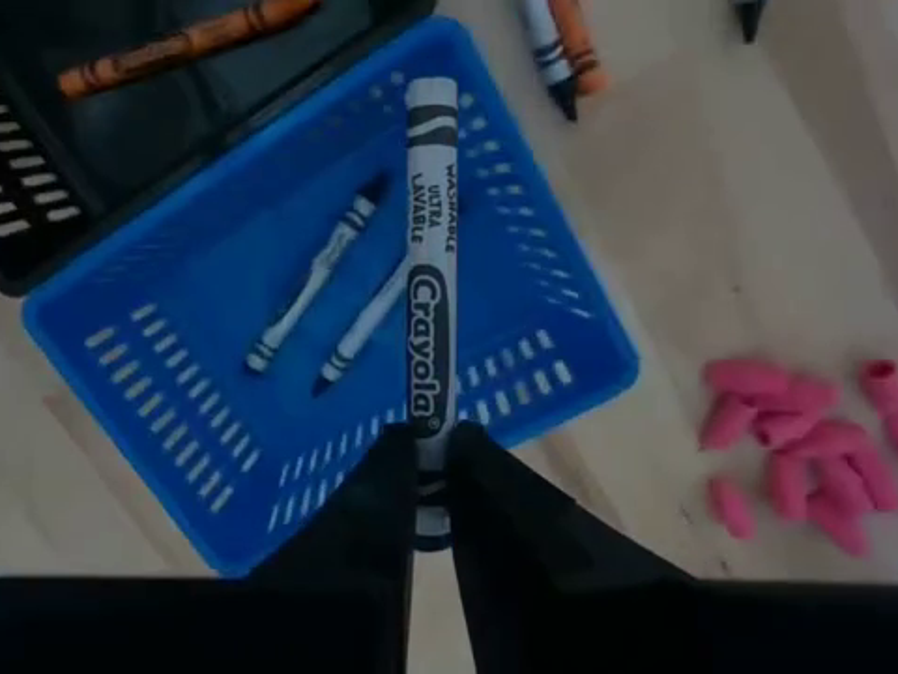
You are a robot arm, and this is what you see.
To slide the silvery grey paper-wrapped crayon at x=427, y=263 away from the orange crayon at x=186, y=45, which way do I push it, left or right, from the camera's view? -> Right.
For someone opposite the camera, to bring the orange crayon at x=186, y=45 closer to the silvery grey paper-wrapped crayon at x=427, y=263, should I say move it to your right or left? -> Left.
